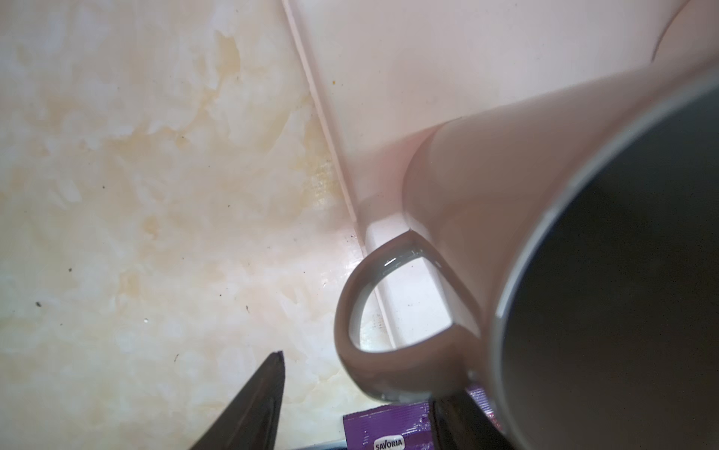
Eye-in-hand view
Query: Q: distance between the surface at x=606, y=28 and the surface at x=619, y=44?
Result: ~1.0 cm
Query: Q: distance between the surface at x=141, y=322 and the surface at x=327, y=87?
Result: ~20.7 cm
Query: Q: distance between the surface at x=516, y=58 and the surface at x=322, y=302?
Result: ~17.3 cm
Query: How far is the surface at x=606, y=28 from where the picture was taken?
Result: ~12.1 cm
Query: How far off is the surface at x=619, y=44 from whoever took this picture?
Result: ~12.3 cm
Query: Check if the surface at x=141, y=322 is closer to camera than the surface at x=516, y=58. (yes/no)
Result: no
